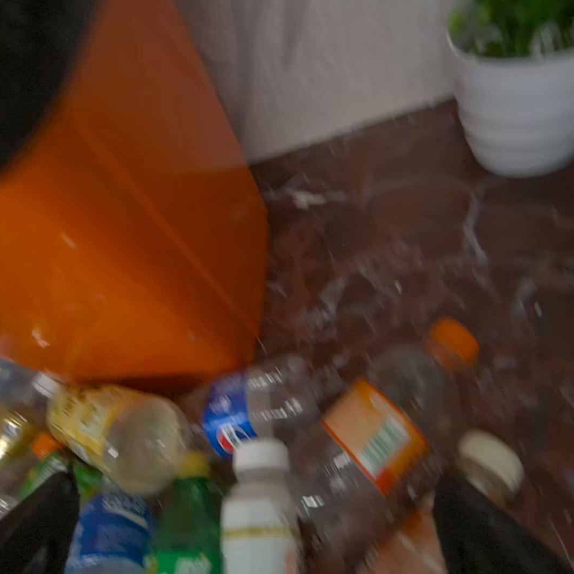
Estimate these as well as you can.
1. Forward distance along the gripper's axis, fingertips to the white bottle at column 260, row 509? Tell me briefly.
About 0.084 m along the axis.
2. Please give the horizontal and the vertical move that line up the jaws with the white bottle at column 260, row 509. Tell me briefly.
You'd go 0.008 m to the right and 0.138 m down.
